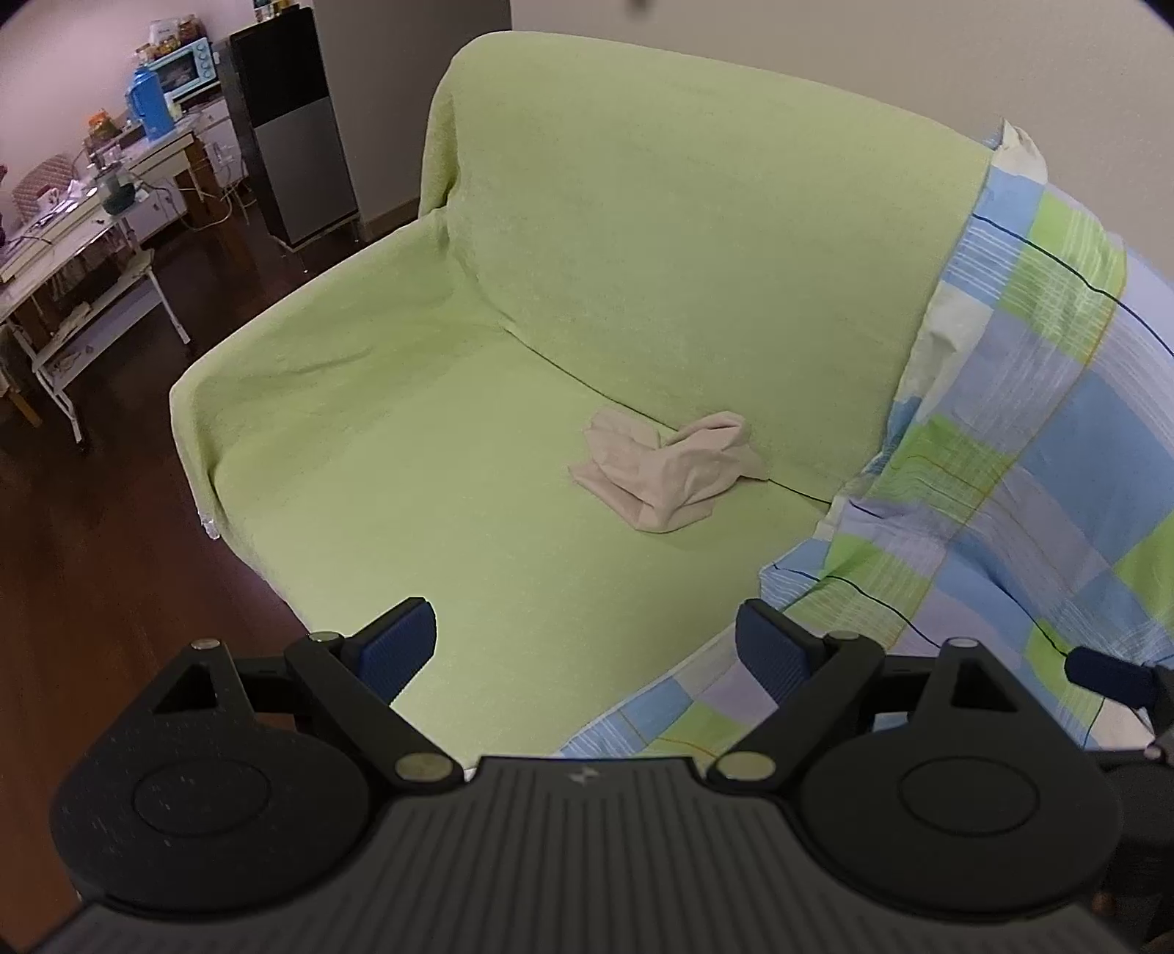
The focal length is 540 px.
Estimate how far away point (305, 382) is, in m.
0.835
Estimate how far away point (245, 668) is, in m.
0.083
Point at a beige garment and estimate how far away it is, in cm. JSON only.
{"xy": [666, 488], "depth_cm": 70.2}
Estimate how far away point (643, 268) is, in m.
0.611
